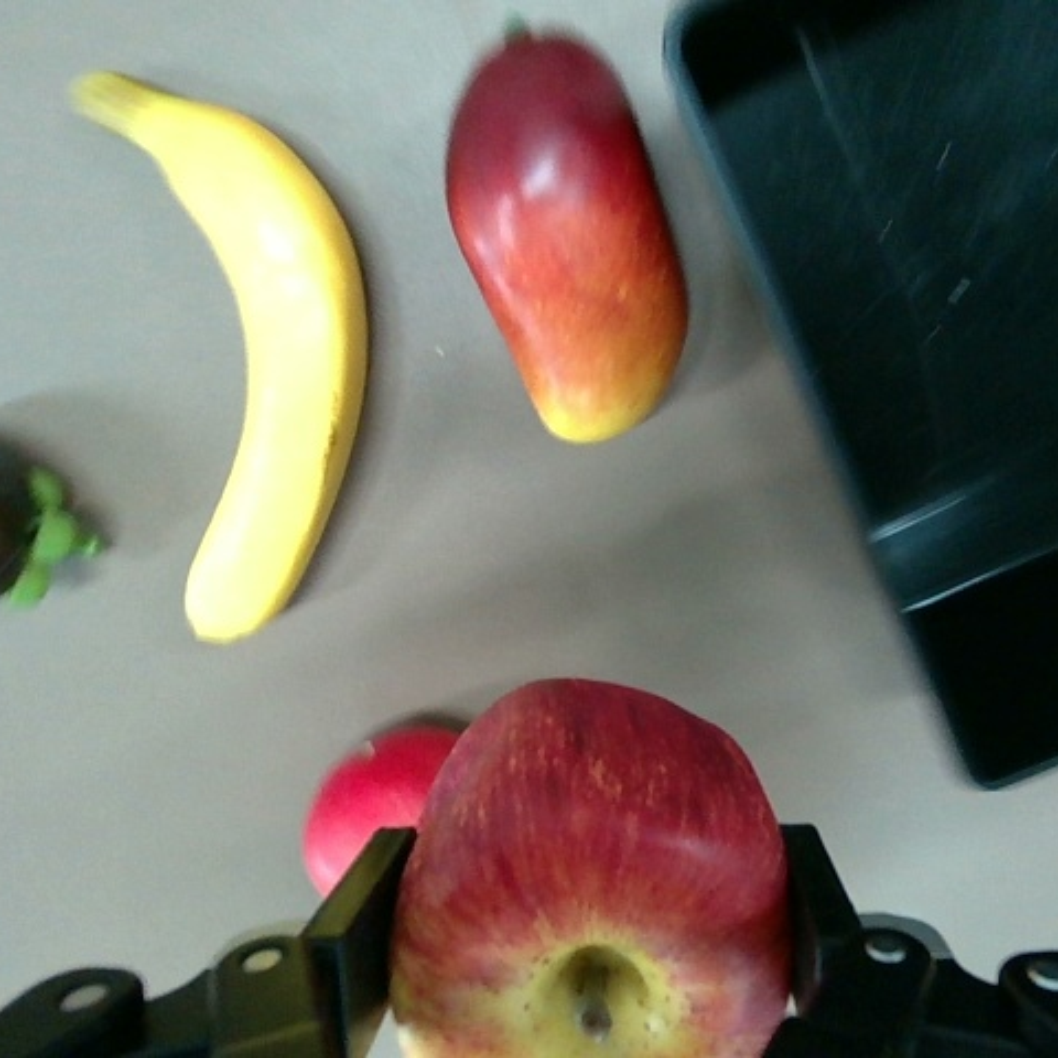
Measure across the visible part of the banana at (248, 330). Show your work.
Physical size ≈ 15.5 cm
Edge pixels: (198, 101), (302, 574)
Size in pixels = √((302 − 198)² + (574 − 101)²) = 484 px
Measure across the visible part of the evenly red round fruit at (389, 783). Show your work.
Physical size ≈ 6.9 cm
Edge pixels: (305, 849), (454, 733)
Size in pixels = √((454 − 305)² + (849 − 733)²) = 189 px
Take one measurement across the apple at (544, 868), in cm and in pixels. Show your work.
Physical size ≈ 6.0 cm
Edge pixels: (406, 868), (785, 868)
Size in pixels = 785 − 406 = 379 px
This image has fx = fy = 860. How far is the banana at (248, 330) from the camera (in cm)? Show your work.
Distance from the camera = focal length × physical size ÷ size in pixels = 860 × 15.5 ÷ 484 = 27.5 cm
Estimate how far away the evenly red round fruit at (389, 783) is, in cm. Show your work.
Distance from the camera = focal length × physical size ÷ size in pixels = 860 × 6.9 ÷ 189 = 31.4 cm
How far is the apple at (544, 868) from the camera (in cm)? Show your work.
Distance from the camera = focal length × physical size ÷ size in pixels = 860 × 6.0 ÷ 379 = 13.6 cm
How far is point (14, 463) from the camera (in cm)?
29.8
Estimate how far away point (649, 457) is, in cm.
32.3
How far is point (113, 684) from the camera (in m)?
0.348
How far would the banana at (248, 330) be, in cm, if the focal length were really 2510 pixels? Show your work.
Distance from the camera = focal length × physical size ÷ size in pixels = 2510 × 15.5 ÷ 484 = 80.4 cm
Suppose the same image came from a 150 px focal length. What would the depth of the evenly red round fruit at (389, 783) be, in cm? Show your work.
Distance from the camera = focal length × physical size ÷ size in pixels = 150 × 6.9 ÷ 189 = 5.5 cm
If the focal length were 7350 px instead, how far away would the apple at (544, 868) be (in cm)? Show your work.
Distance from the camera = focal length × physical size ÷ size in pixels = 7350 × 6.0 ÷ 379 = 116.4 cm
